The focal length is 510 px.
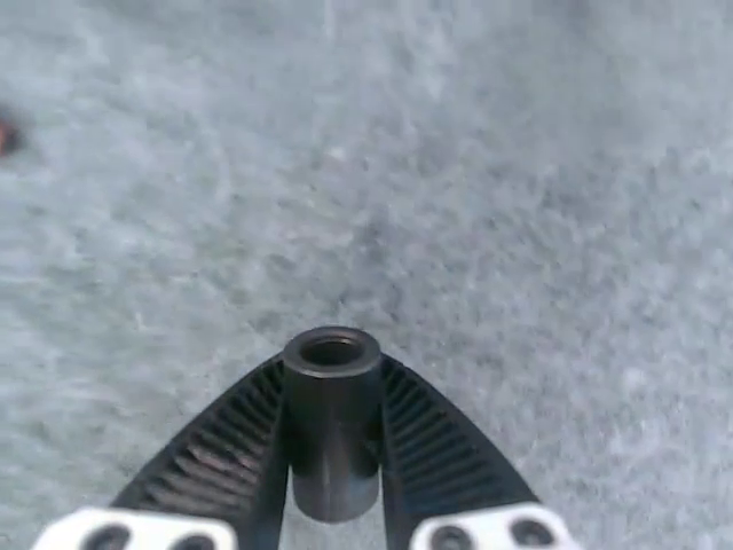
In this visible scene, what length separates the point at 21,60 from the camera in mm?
126

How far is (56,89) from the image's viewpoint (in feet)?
0.422

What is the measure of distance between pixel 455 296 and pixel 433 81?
6.2 centimetres

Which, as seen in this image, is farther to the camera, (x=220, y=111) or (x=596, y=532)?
(x=596, y=532)

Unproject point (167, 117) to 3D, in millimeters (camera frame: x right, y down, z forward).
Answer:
(-55, -41, 134)

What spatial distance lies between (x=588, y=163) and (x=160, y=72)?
123mm

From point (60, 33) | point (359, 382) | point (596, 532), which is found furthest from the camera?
point (596, 532)

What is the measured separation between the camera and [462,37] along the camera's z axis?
0.474 feet

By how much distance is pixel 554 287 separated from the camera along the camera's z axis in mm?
163

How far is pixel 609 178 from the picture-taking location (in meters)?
0.160

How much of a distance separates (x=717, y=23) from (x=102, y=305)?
20.3 cm

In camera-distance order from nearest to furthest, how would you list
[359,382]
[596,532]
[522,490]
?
1. [522,490]
2. [359,382]
3. [596,532]

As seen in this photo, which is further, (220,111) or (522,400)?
(522,400)

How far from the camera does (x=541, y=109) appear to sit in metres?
0.152

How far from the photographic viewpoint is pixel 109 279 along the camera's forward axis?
13.8cm

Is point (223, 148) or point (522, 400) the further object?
point (522, 400)

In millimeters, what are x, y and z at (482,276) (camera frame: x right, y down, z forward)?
(32, 0, 158)

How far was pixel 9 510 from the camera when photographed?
5.61 inches

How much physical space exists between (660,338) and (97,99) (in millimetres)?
183

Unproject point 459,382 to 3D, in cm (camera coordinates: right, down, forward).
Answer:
(2.6, 3.4, 16.3)

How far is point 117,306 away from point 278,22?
0.087 m

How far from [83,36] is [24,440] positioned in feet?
0.352

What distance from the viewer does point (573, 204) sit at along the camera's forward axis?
0.159 metres
